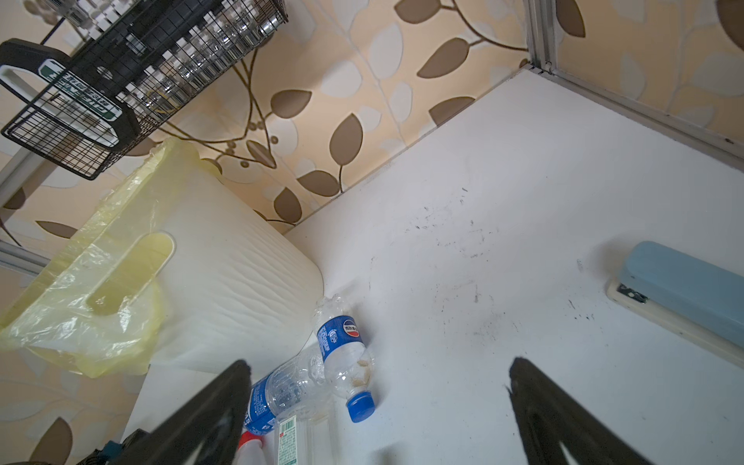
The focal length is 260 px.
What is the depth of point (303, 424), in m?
0.32
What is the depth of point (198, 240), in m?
0.30
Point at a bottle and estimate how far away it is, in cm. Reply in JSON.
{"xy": [347, 360], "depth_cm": 32.7}
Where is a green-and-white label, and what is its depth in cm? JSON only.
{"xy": [71, 84], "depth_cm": 30.2}
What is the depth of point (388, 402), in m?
0.32
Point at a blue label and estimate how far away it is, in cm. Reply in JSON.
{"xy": [337, 333], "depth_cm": 35.0}
